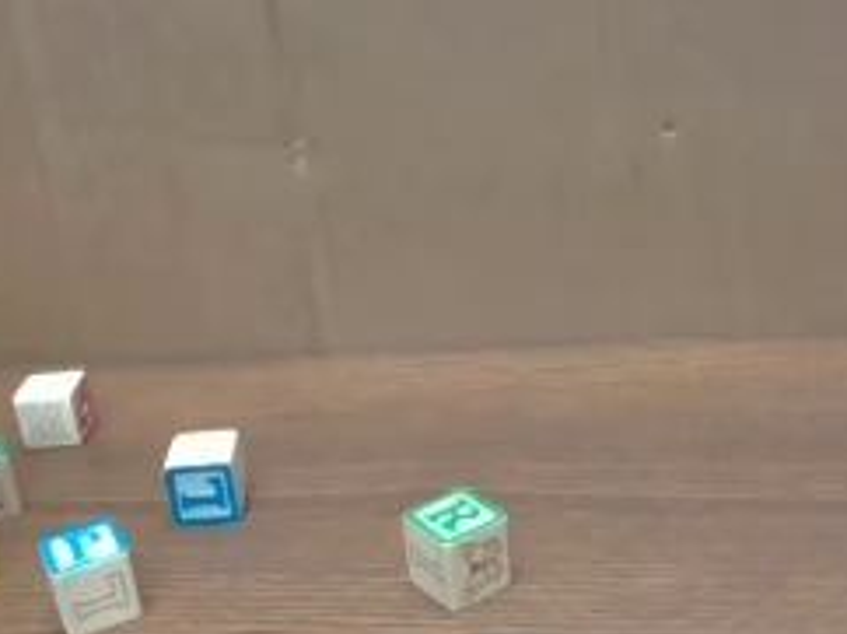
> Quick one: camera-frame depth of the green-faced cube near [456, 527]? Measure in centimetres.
~41.6 cm.
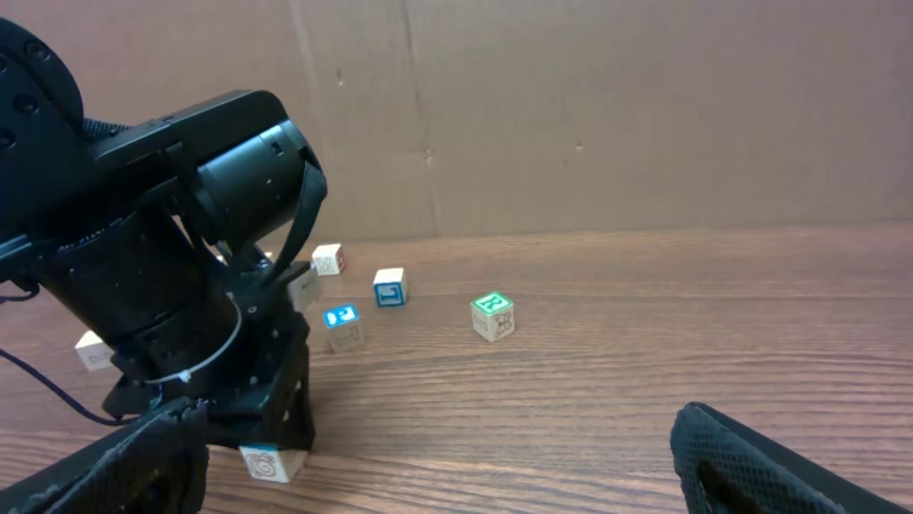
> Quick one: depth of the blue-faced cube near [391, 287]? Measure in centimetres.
~48.8 cm.
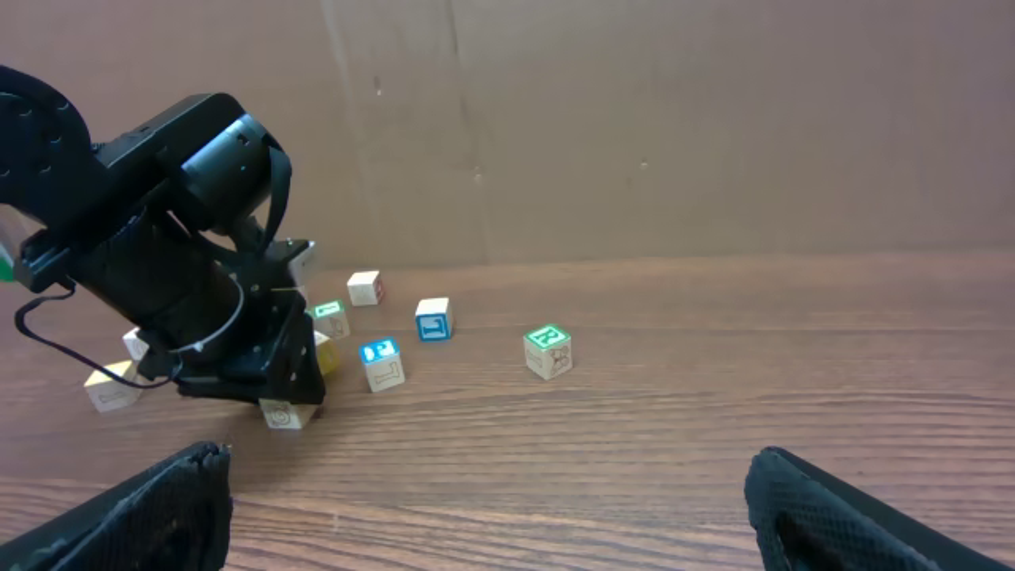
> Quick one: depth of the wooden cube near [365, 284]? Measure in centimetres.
~57.2 cm.
